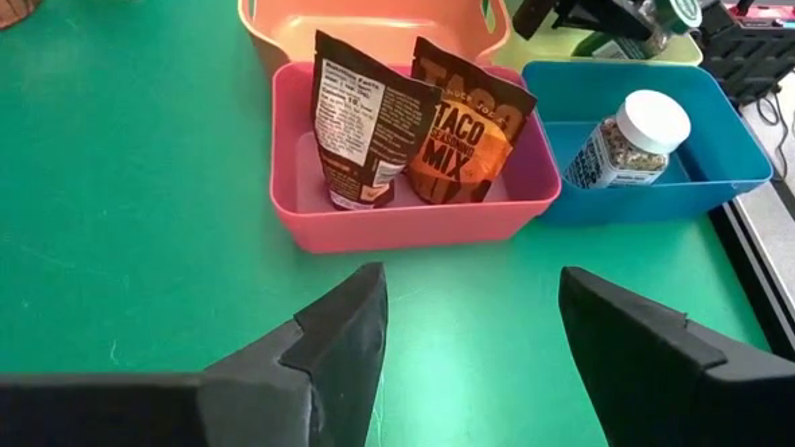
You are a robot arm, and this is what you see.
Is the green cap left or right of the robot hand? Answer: Right
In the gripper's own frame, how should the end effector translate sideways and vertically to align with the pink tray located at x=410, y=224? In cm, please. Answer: Left by 2.8 cm, down by 5.2 cm
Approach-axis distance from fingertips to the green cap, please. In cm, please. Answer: Approx. 29.1 cm
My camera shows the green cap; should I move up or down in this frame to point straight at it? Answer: Up
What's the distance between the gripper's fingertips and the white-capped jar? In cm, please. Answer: Approx. 21.7 cm
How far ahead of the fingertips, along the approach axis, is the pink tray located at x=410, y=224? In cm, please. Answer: Approx. 16.3 cm
